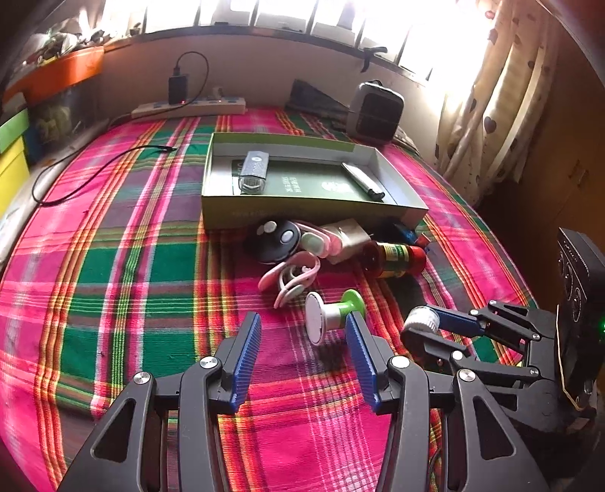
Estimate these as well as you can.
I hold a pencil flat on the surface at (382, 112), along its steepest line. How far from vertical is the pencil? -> ~5°.
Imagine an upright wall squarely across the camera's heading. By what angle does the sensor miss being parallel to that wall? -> ~45°.
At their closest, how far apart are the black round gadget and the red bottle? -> ~5.8 cm.
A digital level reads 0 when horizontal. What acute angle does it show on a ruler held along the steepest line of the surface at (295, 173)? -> ~1°.
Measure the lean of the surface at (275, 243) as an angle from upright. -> ~60°.
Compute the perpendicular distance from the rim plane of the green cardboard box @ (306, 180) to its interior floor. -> ~3.4 cm.
